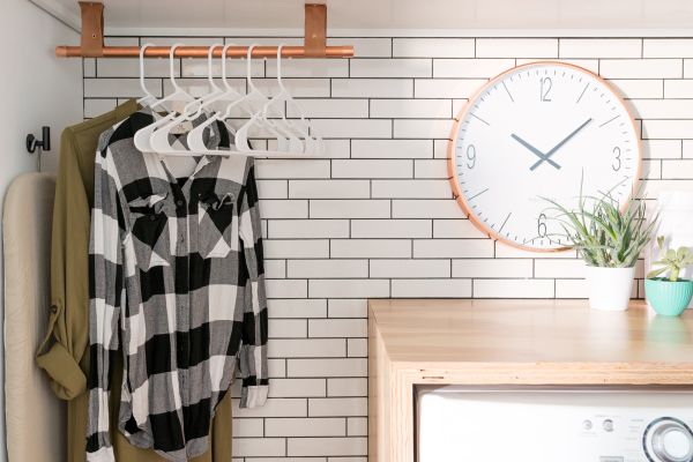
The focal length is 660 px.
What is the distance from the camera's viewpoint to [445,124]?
1938 mm

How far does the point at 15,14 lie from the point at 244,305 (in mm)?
928

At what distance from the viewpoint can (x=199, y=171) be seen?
1.76 meters

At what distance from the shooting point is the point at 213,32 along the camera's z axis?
1.91m

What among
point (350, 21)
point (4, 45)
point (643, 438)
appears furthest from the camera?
point (350, 21)

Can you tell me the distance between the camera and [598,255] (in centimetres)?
177

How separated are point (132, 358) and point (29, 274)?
316 mm

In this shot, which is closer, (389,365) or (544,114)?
(389,365)

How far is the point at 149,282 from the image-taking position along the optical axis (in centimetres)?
167

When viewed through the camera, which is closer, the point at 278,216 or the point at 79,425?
the point at 79,425

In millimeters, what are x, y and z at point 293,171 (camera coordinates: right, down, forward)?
(-156, -176, 1942)

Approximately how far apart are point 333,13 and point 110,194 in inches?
29.4

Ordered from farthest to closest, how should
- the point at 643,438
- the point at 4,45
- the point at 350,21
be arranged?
the point at 350,21 > the point at 4,45 > the point at 643,438

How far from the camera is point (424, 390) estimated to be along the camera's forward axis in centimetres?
126

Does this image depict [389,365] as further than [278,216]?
No

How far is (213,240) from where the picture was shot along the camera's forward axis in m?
1.78

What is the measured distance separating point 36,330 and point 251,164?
71 centimetres

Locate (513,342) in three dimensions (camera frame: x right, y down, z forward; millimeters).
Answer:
(356, 238, 1399)

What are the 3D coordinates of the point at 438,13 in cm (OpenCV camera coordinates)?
(25, -58, 175)

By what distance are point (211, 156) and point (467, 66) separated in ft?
2.59

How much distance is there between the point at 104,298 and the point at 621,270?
1323 millimetres

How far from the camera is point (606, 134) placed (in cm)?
191

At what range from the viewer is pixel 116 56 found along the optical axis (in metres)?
1.70
